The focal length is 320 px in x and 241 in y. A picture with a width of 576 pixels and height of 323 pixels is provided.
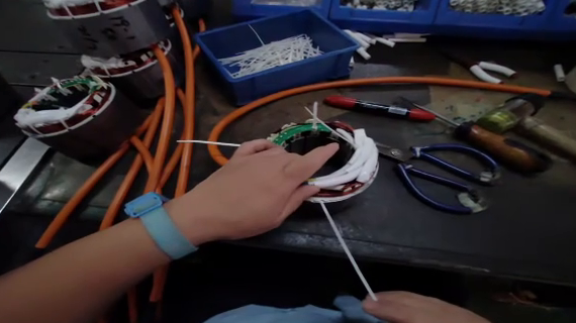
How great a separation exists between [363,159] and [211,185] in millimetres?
143

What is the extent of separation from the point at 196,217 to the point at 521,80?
526mm

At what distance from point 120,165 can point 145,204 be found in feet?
0.600

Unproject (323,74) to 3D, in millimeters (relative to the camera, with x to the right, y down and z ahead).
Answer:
(48, -163, 452)

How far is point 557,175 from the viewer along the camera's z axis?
0.382 meters

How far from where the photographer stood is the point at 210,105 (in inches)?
17.68

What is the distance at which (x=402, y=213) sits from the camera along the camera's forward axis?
0.354 meters

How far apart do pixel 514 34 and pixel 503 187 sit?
1.069 ft

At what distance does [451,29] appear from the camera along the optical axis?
503mm

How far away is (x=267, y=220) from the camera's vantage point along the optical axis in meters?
0.246

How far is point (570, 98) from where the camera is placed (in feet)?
1.493

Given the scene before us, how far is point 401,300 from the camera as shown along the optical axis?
237mm

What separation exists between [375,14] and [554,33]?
10.11 inches

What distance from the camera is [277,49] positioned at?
0.498 metres

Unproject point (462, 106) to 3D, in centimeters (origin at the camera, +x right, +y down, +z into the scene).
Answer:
(23.5, -10.0, 44.6)

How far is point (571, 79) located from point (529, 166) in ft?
0.726

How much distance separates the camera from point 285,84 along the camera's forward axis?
1.421 ft

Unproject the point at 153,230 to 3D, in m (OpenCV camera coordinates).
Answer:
(-0.097, 0.066, 0.222)
